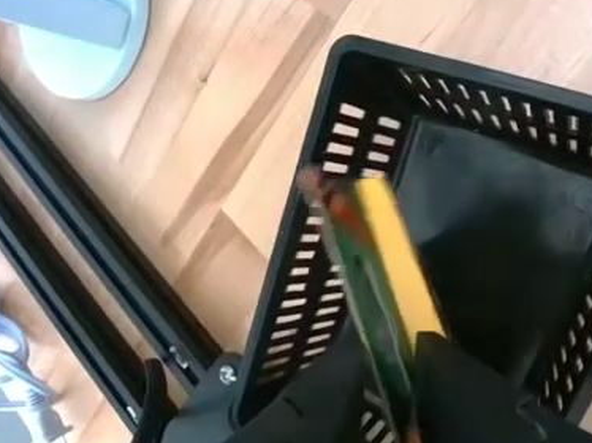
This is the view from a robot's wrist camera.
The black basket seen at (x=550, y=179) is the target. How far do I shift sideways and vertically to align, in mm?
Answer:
Right 68 millimeters; up 21 millimeters.
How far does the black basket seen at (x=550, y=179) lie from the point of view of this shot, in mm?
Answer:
189 millimeters.
